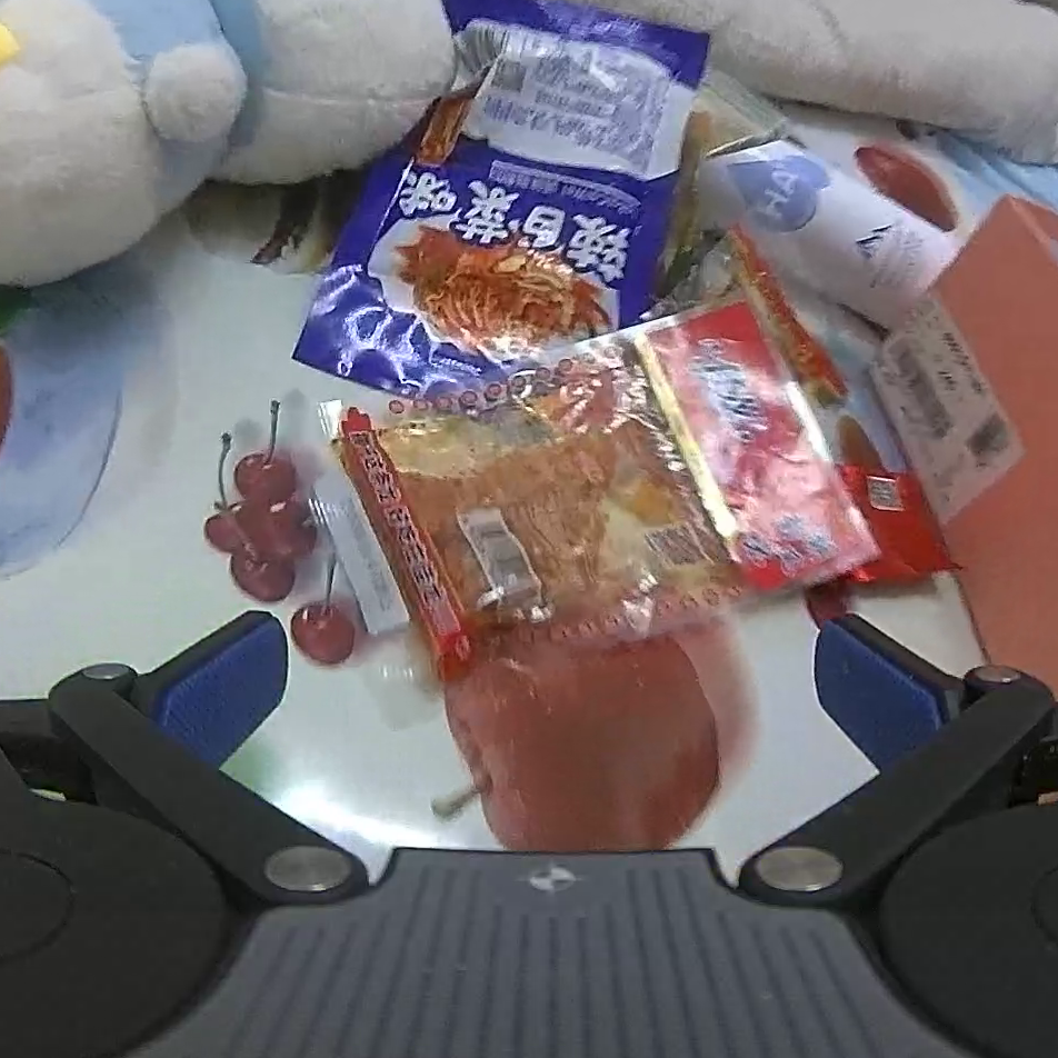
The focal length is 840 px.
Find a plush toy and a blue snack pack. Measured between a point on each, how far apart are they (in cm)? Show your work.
Plush toy: pixel (53, 123), depth ≈ 18.4 cm
Blue snack pack: pixel (510, 233), depth ≈ 29.4 cm
Gap across the image ≈ 12.0 cm
Depth gap = 29.4 − 18.4 = 11.0 cm
Total distance = √(gap across the image² + depth gap²) = √(12.0² + 11.0²) = 16.3 cm
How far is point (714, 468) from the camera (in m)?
0.281
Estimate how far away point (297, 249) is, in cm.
29.6
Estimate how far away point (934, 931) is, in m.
0.049
